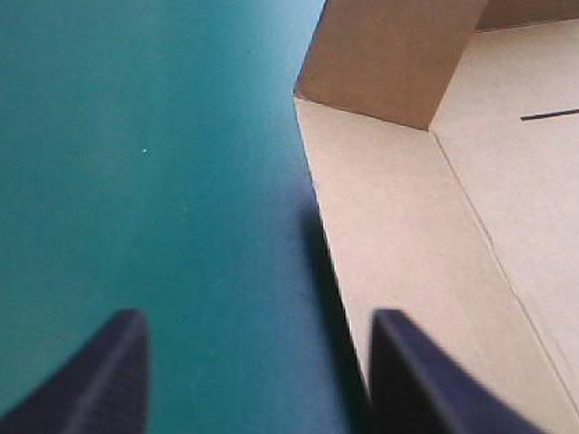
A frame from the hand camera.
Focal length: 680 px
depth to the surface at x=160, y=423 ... 0.29 m
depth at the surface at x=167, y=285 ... 0.34 m
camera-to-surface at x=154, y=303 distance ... 0.34 m
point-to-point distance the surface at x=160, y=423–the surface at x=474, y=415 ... 0.22 m
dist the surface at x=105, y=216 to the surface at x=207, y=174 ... 0.06 m
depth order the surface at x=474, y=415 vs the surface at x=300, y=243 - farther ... The surface at x=300, y=243
